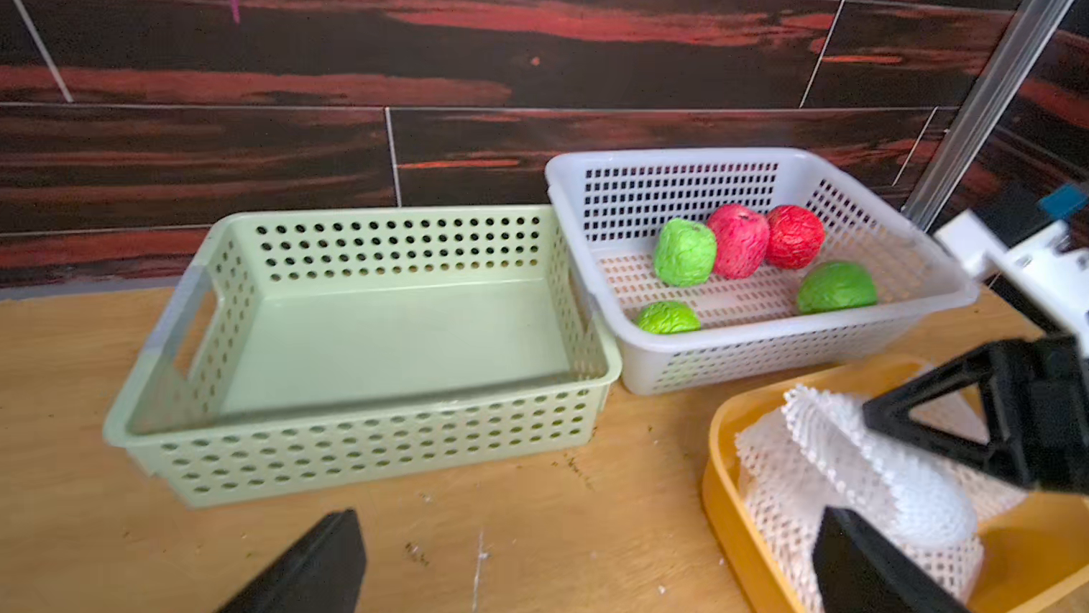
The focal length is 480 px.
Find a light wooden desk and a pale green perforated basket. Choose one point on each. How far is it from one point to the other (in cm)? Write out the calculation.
Light wooden desk: at (23, 534), depth ≈ 28.8 cm
Pale green perforated basket: at (351, 452), depth ≈ 30.1 cm
Gap in the image plane ≈ 19.4 cm
Depth gap = 30.1 − 28.8 = 1.3 cm
Straight-line distance = √(gap in the image plane² + depth gap²) = √(19.4² + 1.3²) = 19.4 cm
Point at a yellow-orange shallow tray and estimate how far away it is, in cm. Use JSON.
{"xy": [722, 497], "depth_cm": 30.3}
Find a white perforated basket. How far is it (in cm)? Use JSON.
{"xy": [770, 360], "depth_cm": 42.0}
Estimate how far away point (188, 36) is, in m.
0.361
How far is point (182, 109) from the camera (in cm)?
38.9
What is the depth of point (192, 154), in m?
0.412
